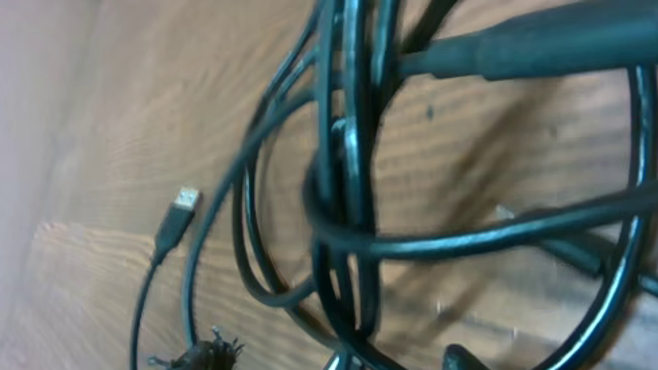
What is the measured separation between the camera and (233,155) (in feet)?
0.83

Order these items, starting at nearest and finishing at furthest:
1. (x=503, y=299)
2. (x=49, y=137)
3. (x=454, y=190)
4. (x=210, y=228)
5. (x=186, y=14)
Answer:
1. (x=503, y=299)
2. (x=454, y=190)
3. (x=210, y=228)
4. (x=186, y=14)
5. (x=49, y=137)

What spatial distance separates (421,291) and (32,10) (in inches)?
32.30

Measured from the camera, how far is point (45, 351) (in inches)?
17.76

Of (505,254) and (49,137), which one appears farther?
(49,137)

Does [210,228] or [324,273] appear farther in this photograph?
[210,228]

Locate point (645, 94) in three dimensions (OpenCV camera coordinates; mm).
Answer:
(74, -21, 101)

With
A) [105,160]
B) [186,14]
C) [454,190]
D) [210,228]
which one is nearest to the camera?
[454,190]

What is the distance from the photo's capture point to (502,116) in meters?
0.13

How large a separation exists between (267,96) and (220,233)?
78mm

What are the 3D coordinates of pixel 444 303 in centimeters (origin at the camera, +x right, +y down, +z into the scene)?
(3.5, 3.5, 12.8)

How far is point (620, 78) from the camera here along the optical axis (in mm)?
109

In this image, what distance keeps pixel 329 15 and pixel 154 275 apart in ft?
0.84

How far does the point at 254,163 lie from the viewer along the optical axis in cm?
22.0

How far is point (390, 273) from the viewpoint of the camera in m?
0.15

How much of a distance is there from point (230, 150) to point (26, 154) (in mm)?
609

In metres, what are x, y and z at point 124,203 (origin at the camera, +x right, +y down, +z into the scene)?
(-0.175, 0.016, 0.377)

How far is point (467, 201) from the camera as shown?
132 millimetres

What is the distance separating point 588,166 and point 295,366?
125 mm

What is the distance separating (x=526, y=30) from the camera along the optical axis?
0.07 m

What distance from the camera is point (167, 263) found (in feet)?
0.92

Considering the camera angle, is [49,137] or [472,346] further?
[49,137]

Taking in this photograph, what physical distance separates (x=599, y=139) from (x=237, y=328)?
0.17 m
